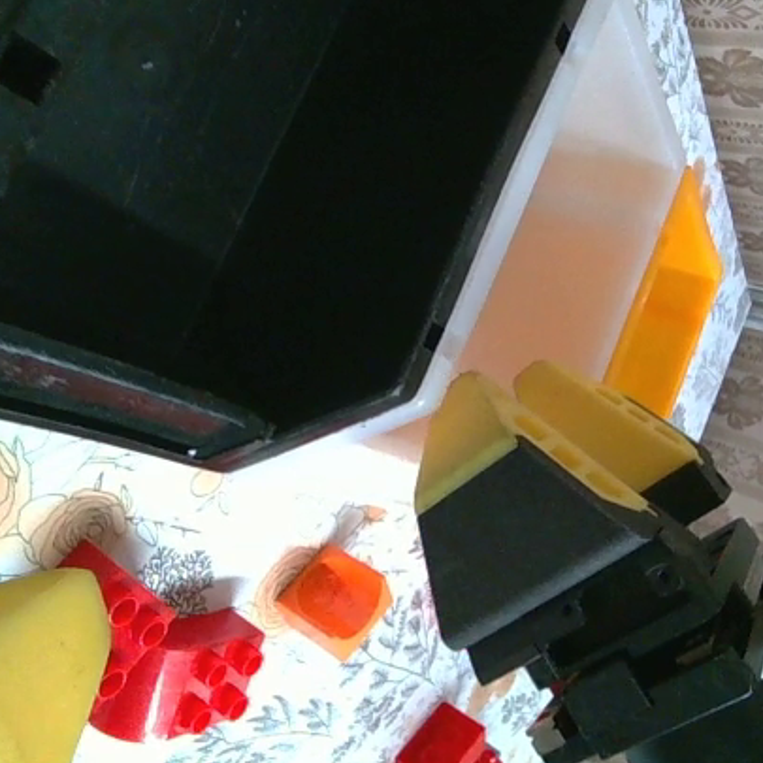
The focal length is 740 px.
If the robot kept only the right half of the image, would the part of the black bin at x=185, y=134 still be visible?
Answer:
no
To measure how far the red lego at x=176, y=681 is from the gripper, holding the tape's zero end at the gripper, which way would the tape run as seen from the camera, left or right?
Answer:
left
